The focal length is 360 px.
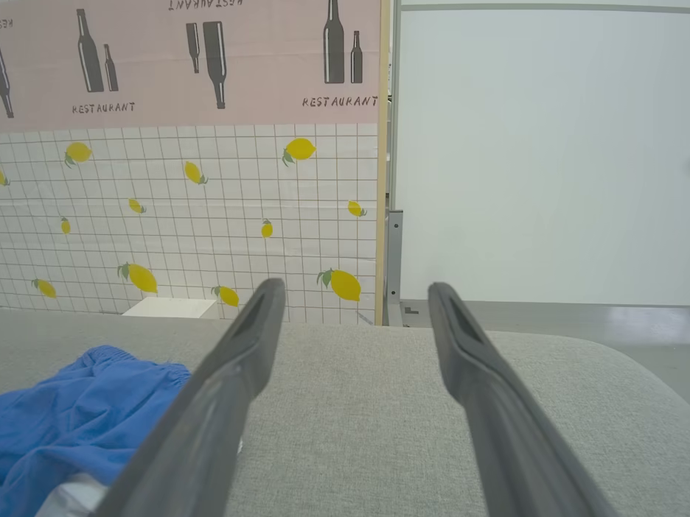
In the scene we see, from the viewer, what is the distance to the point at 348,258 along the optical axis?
0.95 m

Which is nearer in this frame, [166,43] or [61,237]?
[166,43]

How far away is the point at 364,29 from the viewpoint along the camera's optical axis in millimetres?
771

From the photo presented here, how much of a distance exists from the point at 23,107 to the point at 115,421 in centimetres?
106.0

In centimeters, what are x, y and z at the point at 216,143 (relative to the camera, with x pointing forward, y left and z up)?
(88.7, 31.0, 28.1)

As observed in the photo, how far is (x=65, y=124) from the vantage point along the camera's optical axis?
2.969ft

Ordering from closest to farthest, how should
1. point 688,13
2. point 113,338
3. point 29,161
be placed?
point 113,338
point 688,13
point 29,161

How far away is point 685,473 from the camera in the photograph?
25.3cm

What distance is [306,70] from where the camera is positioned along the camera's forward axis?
0.81 metres

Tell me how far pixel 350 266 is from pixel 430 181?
0.33m

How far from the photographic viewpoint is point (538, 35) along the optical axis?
2.836 ft

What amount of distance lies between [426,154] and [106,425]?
3.042 ft

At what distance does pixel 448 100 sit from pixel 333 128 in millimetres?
321

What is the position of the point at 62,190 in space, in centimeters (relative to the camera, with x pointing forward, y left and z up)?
(97.0, 76.0, 18.4)

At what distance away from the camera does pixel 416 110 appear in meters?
0.95

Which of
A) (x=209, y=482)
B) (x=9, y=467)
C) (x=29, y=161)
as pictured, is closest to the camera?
(x=209, y=482)

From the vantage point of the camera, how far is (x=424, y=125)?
961mm

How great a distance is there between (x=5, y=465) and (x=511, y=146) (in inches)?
42.16

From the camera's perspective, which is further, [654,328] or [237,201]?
[654,328]

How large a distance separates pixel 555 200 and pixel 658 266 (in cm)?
36.7

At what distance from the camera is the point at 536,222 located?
3.337 ft

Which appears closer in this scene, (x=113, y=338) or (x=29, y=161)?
(x=113, y=338)

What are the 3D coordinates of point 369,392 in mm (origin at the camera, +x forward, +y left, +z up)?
(351, -25, -128)
